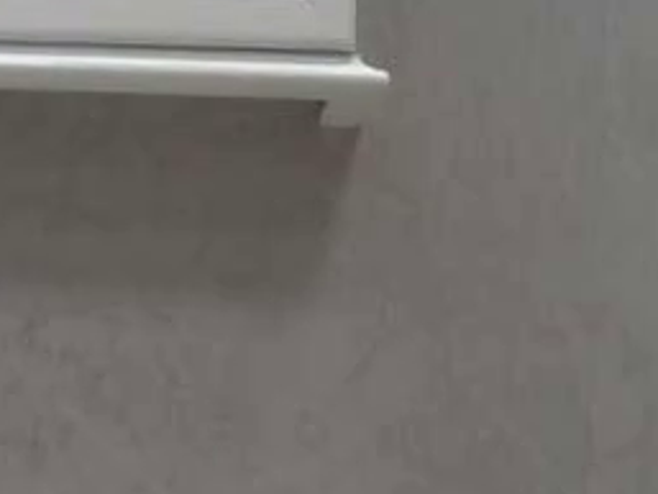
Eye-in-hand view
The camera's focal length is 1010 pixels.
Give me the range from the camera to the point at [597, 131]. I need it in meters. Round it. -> 0.71 metres, roughly.
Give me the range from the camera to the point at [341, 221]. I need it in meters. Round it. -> 0.70 metres, roughly.
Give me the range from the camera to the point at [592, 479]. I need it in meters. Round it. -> 0.70 metres, roughly.
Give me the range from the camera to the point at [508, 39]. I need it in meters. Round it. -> 0.71 metres, roughly.
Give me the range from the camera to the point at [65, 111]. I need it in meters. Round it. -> 0.68 metres, roughly.
